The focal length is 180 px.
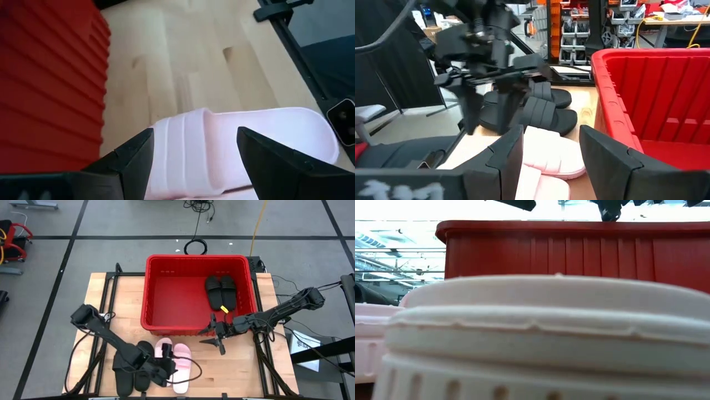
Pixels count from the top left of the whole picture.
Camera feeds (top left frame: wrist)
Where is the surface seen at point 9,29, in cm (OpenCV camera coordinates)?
(-16.7, -7.2, 17.6)

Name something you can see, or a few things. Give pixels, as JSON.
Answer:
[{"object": "pink slide", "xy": [233, 145]}]

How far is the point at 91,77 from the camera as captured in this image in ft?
0.972

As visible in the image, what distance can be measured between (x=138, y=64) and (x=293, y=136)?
0.273 m

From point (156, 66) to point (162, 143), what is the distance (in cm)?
16.2

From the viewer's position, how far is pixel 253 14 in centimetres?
32.1

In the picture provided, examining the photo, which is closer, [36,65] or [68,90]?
[36,65]

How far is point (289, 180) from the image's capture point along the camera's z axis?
0.204ft

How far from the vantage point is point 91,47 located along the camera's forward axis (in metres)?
0.314

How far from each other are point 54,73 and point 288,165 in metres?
0.255

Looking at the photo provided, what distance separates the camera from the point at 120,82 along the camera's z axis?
33.4 cm

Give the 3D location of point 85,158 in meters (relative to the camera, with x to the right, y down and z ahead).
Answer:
(-0.126, 0.076, 0.240)

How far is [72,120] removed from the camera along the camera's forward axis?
0.233 metres

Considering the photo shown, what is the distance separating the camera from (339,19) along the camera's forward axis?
1051 millimetres

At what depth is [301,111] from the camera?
0.211 meters

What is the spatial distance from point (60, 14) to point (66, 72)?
0.281 ft

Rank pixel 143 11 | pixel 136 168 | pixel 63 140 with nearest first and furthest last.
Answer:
1. pixel 136 168
2. pixel 63 140
3. pixel 143 11

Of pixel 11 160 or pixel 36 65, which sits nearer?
pixel 11 160
